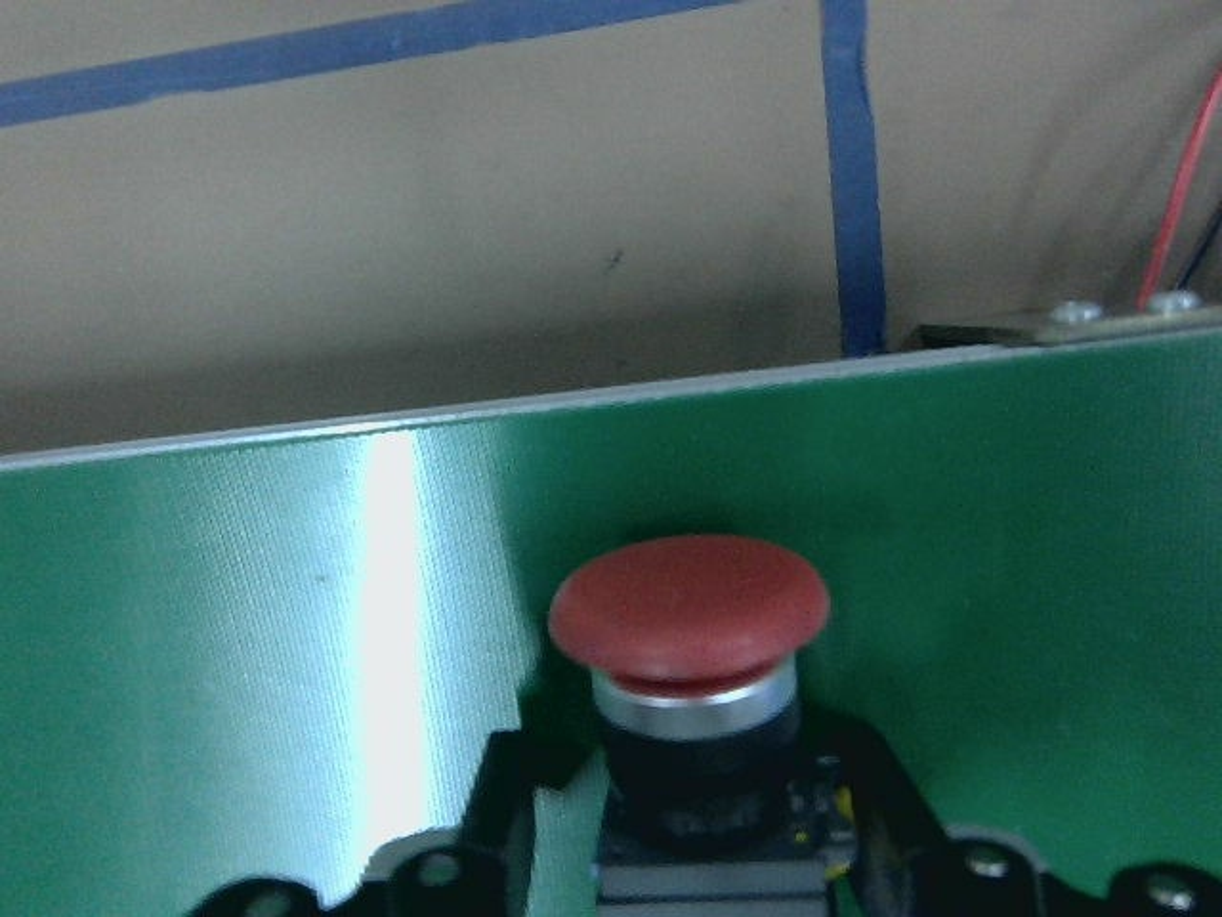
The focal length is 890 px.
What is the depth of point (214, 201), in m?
0.218
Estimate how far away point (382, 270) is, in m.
0.216
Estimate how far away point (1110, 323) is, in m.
0.135
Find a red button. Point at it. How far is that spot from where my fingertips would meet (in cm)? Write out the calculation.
Where the fingertips would meet: pixel (680, 778), depth ≈ 16.0 cm
Red button: pixel (690, 612), depth ≈ 12.4 cm
Ahead = object depth - fingertip depth = 12.4 - 16.0 = -3.6 cm
Right of the fingertips ≈ -0.1 cm
Down from the fingertips ≈ -3.6 cm
Distance = sqrt(ahead^2 + right^2 + down^2) = sqrt((-3.6)^2 + (-0.1)^2 + (-3.6)^2) = 5.1 cm
